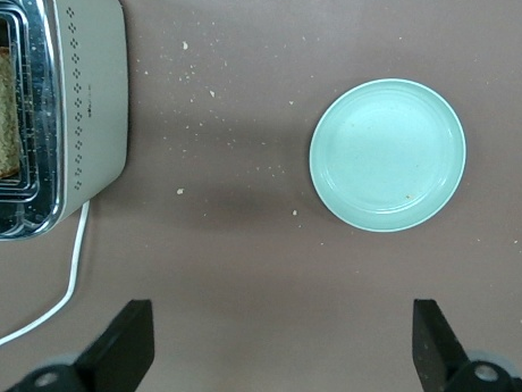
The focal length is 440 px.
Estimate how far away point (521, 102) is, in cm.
56.9
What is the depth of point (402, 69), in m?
0.552
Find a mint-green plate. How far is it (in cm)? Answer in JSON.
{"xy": [388, 143], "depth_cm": 56.4}
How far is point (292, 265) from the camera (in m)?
0.600
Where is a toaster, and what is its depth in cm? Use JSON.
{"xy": [57, 18], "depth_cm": 35.9}
